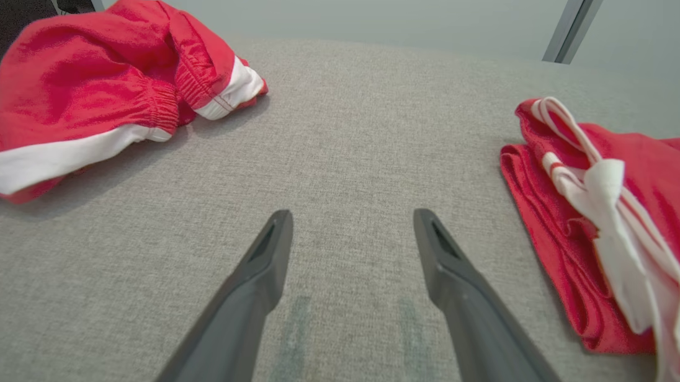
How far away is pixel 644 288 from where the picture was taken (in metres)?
0.11

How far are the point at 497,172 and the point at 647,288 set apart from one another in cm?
9.7

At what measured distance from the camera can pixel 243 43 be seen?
1.194ft

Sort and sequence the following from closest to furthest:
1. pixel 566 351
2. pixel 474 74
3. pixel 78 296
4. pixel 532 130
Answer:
pixel 566 351 → pixel 78 296 → pixel 532 130 → pixel 474 74

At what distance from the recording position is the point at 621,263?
0.12m

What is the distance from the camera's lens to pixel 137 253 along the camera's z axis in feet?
0.52

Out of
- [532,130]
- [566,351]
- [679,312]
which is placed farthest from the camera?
[532,130]

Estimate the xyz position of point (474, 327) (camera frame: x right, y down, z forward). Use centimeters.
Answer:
(2.9, 2.9, 6.5)

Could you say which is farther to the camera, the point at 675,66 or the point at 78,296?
the point at 675,66

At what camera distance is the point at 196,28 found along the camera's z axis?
0.711 feet

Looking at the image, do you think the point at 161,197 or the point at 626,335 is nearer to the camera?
the point at 626,335

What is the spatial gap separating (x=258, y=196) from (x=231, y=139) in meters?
0.06

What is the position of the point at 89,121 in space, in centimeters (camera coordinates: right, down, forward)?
(-14.1, -3.9, 17.4)

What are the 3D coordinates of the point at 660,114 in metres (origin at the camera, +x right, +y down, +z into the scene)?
(0.291, -0.069, 0.248)

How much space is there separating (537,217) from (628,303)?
0.179 feet

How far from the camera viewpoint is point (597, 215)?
5.02 inches

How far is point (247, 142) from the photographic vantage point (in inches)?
8.35

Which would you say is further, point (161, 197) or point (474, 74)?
point (474, 74)

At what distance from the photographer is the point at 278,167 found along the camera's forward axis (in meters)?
0.19

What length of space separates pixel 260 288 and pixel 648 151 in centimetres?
21.8

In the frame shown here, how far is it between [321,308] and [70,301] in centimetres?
11.4

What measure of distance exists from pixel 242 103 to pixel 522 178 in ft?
0.63

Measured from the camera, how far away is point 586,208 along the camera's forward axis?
0.13 metres
